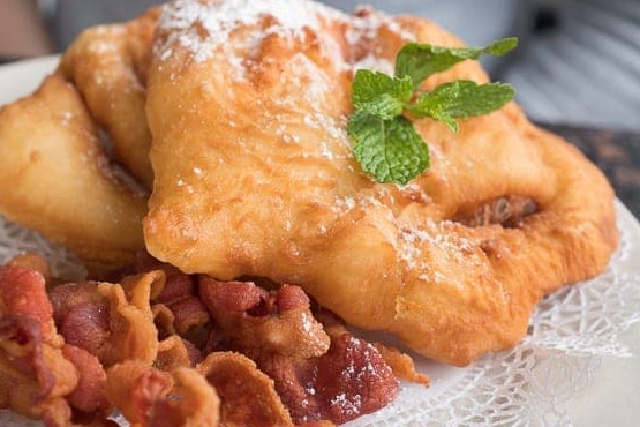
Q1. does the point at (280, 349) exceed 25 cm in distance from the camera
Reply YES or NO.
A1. YES

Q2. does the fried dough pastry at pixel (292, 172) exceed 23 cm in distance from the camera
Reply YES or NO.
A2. YES

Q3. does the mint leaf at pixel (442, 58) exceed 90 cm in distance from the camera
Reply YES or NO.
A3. NO

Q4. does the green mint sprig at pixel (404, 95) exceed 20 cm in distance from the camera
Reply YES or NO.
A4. YES

